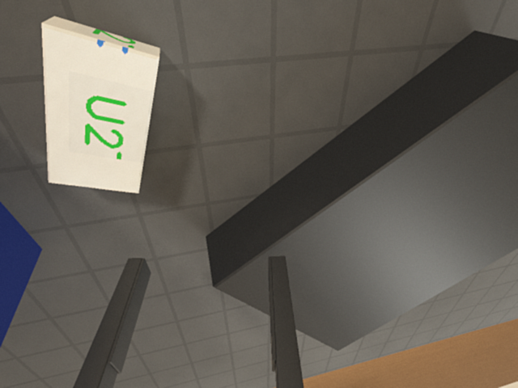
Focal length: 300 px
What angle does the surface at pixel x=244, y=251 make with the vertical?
approx. 0°
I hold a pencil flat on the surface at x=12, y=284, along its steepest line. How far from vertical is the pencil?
approx. 0°
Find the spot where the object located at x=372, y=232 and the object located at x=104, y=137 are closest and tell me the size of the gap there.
approx. 47 mm
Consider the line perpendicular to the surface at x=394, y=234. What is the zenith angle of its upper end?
approx. 0°
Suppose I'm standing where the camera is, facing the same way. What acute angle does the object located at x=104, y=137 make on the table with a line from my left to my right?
approx. 70°
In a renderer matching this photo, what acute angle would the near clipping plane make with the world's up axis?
approx. 50°
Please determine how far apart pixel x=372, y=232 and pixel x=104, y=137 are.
approx. 115 mm
